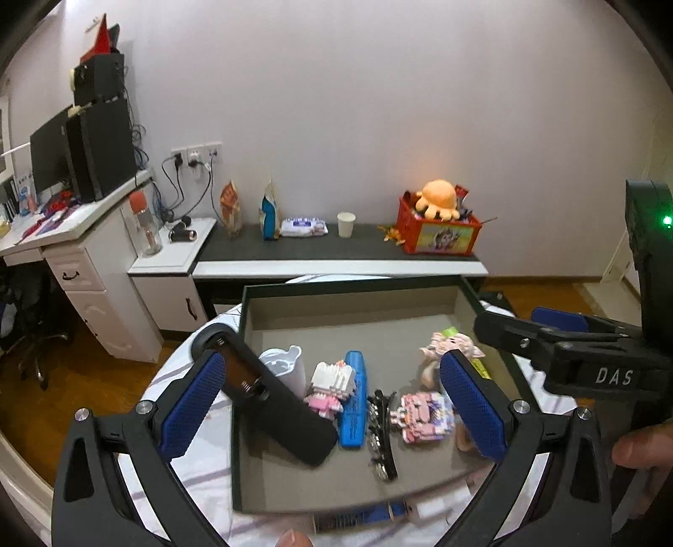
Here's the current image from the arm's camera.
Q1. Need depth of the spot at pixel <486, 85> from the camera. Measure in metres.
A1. It's about 0.761 m away.

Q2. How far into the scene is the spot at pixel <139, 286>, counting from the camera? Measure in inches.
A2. Approximately 33.3 in.

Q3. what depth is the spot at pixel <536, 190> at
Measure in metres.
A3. Depth: 1.091 m.

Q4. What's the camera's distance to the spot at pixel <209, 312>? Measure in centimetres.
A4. About 100.3 cm.

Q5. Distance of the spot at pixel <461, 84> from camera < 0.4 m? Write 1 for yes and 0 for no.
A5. 0

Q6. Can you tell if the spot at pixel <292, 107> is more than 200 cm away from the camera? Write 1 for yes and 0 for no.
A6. 0

